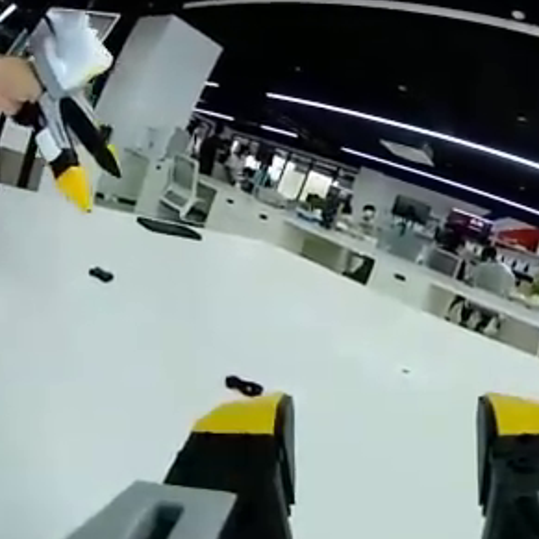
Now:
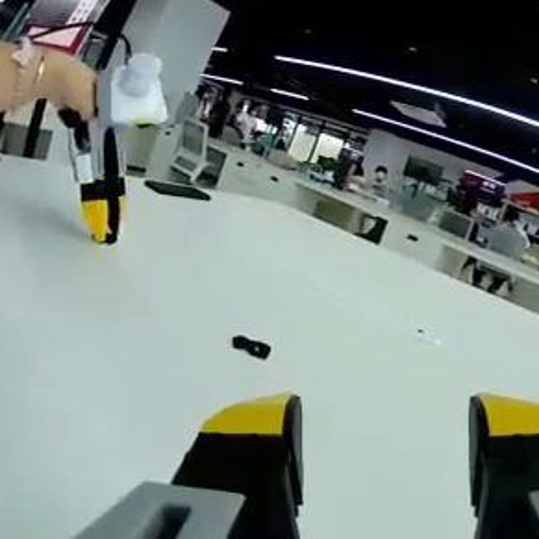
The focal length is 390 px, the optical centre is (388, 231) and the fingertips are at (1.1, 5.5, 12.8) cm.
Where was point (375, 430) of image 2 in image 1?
[364, 462]
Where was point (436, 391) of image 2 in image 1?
[425, 426]
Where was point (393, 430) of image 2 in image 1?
[382, 462]
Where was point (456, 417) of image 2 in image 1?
[454, 433]
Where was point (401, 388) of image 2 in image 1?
[388, 423]
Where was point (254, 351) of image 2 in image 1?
[246, 391]
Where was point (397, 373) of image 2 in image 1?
[384, 410]
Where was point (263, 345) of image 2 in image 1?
[256, 385]
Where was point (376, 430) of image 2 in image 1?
[366, 462]
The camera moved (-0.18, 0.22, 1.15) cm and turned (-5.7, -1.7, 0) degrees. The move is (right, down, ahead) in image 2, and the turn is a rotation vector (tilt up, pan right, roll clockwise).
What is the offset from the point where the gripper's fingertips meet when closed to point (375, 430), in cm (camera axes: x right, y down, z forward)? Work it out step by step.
In image 1: (364, 462)
Lens distortion: too large to triangulate
Depth ≈ 24.4 cm
Right of the camera ≈ -0.9 cm
Down from the camera ≈ 13.8 cm
Offset = (right, down, depth) - fingertips = (-0.9, 13.8, 24.4) - (1.1, 5.5, 12.8) = (-2.0, 8.3, 11.6) cm
Is that point where the fingertips would close? no
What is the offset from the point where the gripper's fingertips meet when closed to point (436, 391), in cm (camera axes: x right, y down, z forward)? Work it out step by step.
In image 1: (425, 426)
Lens distortion: too large to triangulate
Depth ≈ 33.6 cm
Right of the camera ≈ 4.4 cm
Down from the camera ≈ 14.8 cm
Offset = (right, down, depth) - fingertips = (4.4, 14.8, 33.6) - (1.1, 5.5, 12.8) = (3.3, 9.3, 20.8) cm
Is that point where the fingertips would close? no
